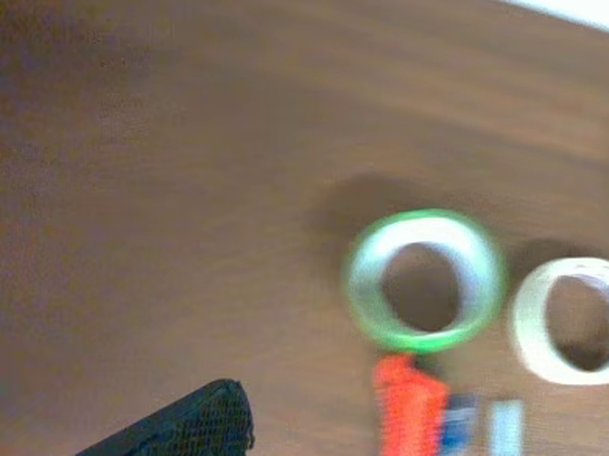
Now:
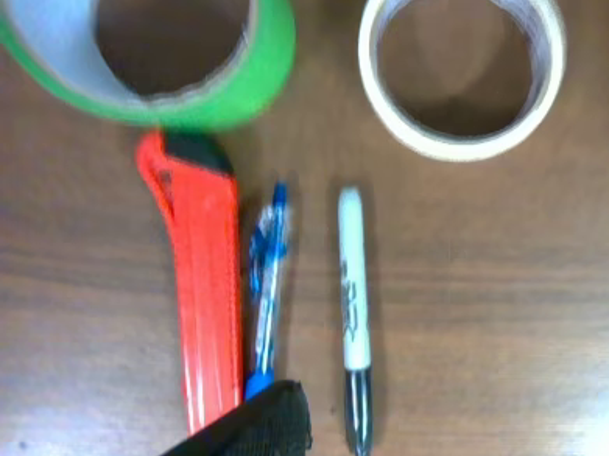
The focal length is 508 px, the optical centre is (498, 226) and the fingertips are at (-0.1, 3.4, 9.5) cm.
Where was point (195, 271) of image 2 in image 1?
[407, 449]
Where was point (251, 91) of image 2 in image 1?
[467, 332]
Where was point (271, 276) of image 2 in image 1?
out of view
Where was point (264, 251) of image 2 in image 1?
[450, 440]
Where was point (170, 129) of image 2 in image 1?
[412, 350]
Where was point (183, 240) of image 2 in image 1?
[402, 426]
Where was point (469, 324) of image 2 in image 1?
out of view
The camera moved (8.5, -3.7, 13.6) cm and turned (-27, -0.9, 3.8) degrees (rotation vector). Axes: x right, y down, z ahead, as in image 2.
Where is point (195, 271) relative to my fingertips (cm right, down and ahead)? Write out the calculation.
Match in image 1: (407, 449)
Lens distortion: small
Corrected for the turn = (407, 449) rotated by (27, 0.9, -3.8) degrees = (429, 201)
Shift in x = 429 - 195 = 234 px
Pixels from centre = 429 - 498 = -69 px
Depth = (focal length * move right - pixels from centre * move ahead) / shift = (508 * 8.5 - (-69) * 13.6) / 234 = (4318 - (-938.4)) / 234 = 5256.4 / 234 = 22.5 cm
Right of the camera ≈ -13.6 cm
Down from the camera ≈ 2.0 cm
Offset = (right, down, depth) - fingertips = (-13.6, 2.0, 22.5) - (-0.1, 3.4, 9.5) = (-13.5, -1.4, 13.0) cm
Between the fingers? no
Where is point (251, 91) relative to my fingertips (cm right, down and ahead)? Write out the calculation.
Match in image 1: (467, 332)
Lens distortion: small
Corrected for the turn = (467, 332) rotated by (27, 0.9, -3.8) degrees = (474, 90)
Shift in x = 474 - 251 = 223 px
Pixels from centre = 474 - 498 = -24 px
Depth = (focal length * move right - pixels from centre * move ahead) / shift = (508 * 8.5 - (-24) * 13.6) / 223 = (4318 - (-326.4)) / 223 = 4644.4 / 223 = 20.8 cm
Right of the camera = (x - centre x) * depth / focal length = (251 - 498) * 20.8 / 508 = -10.1 cm
Down from the camera = (y - centre y) * depth / focal length = (91 - 226) * 20.8 / 508 = -5.5 cm
Offset = (right, down, depth) - fingertips = (-10.1, -5.5, 20.8) - (-0.1, 3.4, 9.5) = (-10.0, -8.9, 11.3) cm
Between the fingers? no
